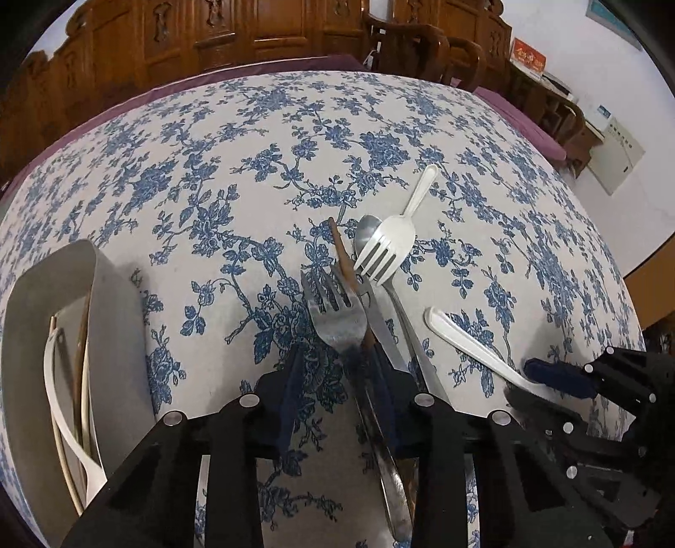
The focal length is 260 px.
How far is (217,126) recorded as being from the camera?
23.1cm

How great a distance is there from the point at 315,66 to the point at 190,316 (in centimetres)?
90.1

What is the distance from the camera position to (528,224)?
0.209 meters

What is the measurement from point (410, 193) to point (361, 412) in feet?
0.561

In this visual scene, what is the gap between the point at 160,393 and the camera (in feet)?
0.372

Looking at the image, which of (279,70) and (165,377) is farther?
(279,70)

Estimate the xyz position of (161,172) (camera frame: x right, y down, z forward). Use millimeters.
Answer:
(-169, -110, 191)

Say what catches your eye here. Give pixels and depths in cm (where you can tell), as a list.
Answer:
- brown chopstick (344, 261): 15.9 cm
- tray (25, 337)
- metal fork (338, 321): 12.9 cm

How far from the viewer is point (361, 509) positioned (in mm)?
98

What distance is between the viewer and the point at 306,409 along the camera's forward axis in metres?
0.122

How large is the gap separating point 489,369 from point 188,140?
13.63 inches

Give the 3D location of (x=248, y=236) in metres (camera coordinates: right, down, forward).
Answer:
(-0.059, -0.034, 0.165)

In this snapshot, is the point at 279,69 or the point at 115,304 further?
the point at 279,69

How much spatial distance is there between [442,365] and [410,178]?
16.0cm

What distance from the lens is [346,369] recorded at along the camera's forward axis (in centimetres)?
13.4

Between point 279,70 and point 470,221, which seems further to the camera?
point 279,70

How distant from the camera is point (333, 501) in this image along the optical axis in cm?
10.0

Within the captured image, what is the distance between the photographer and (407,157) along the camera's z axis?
22.8cm
